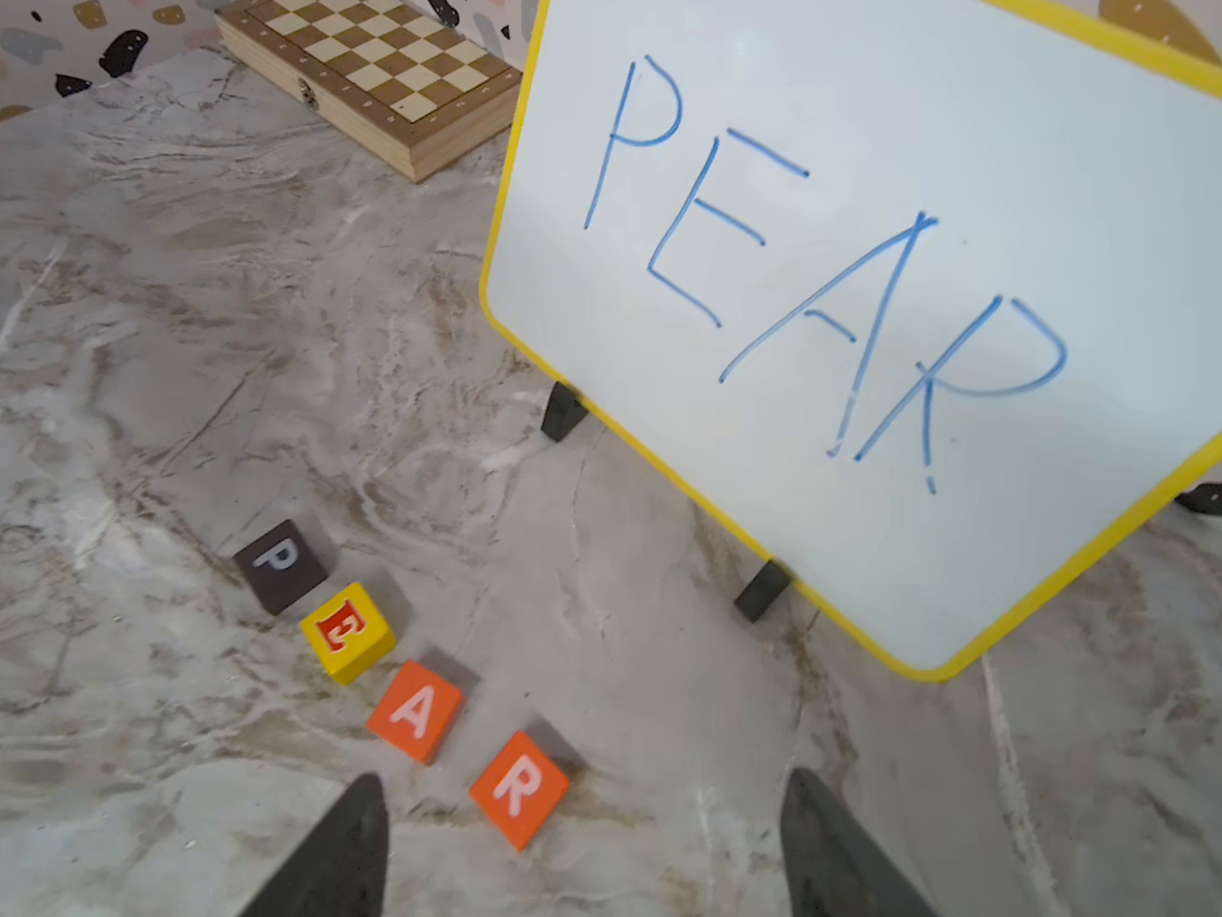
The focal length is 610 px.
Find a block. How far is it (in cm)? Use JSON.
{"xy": [419, 706], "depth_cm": 25.8}
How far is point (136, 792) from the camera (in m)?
0.25
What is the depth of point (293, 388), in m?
0.35
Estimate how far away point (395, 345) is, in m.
0.37
